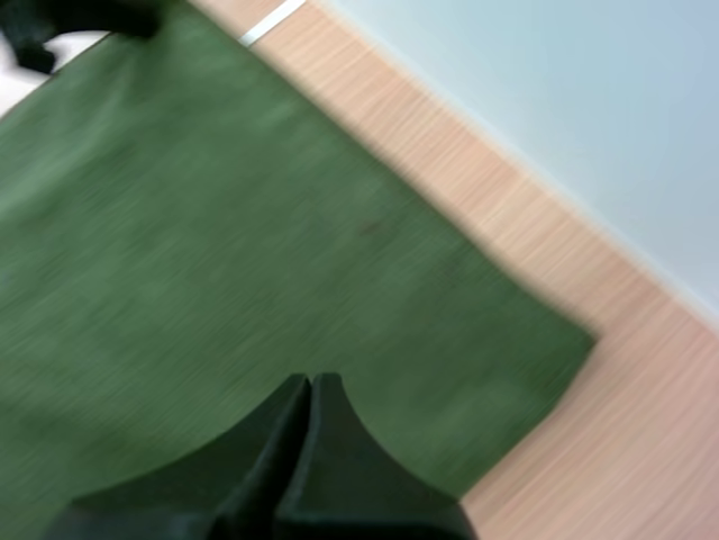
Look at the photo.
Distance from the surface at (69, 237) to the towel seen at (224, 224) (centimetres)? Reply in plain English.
Looks like 10.7 cm.
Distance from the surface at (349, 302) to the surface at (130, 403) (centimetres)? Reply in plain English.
Looks like 12.7 cm.
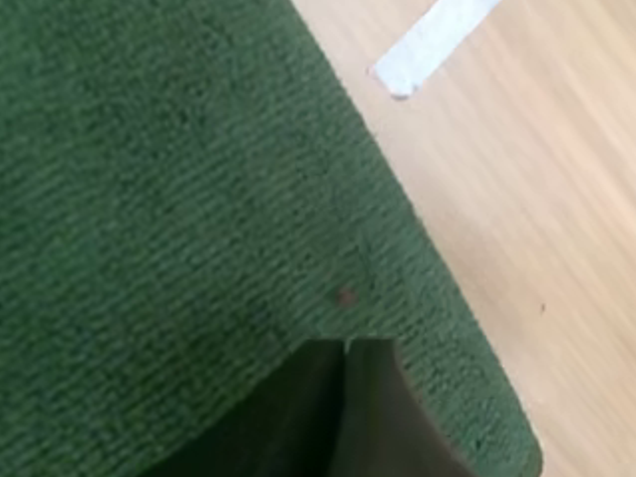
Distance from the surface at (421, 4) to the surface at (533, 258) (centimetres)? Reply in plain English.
Looks like 7.0 cm.
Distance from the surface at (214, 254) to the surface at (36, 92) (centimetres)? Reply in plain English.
Looks like 3.9 cm.
